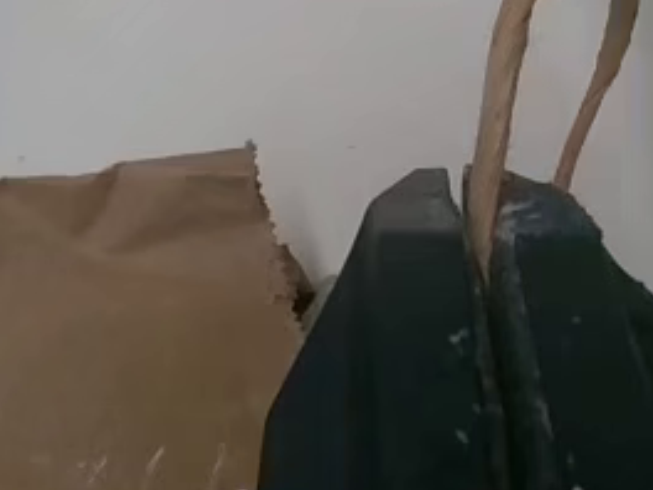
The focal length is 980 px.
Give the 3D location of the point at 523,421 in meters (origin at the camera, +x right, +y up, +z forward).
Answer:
(0.013, -0.011, 0.065)

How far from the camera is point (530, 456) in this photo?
6.3 cm

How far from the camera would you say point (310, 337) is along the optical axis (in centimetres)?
7.6

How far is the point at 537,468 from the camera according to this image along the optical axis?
0.204ft

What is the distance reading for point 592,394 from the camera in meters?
0.064

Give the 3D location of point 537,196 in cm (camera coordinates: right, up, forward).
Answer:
(1.8, 0.4, 8.4)

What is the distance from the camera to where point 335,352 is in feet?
0.238

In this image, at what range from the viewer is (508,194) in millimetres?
85

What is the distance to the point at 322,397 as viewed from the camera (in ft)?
0.228

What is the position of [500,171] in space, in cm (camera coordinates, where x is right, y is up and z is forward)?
(1.6, 0.7, 8.7)

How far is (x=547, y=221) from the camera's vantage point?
0.262 ft

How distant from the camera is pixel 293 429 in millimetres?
69
